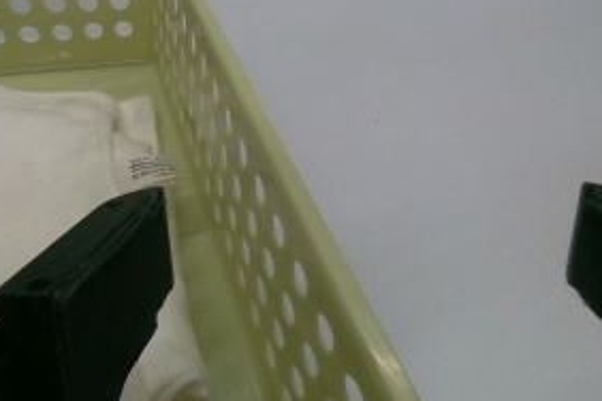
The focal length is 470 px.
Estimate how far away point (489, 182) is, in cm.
25.4
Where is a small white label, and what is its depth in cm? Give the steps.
Location: (146, 171)
Opposite edges: (113, 179), (171, 164)
Span in the image = sqrt((171 - 113)**2 + (179 - 164)**2) = 60 px
Actual span ~ 2.2 cm
Depth = focal length * actual span / span in the image = 470 * 2.2 / 60 = 17.2 cm
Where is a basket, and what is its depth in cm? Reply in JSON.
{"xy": [94, 22], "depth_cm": 24.1}
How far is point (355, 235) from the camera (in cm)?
21.4
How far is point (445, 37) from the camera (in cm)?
35.2
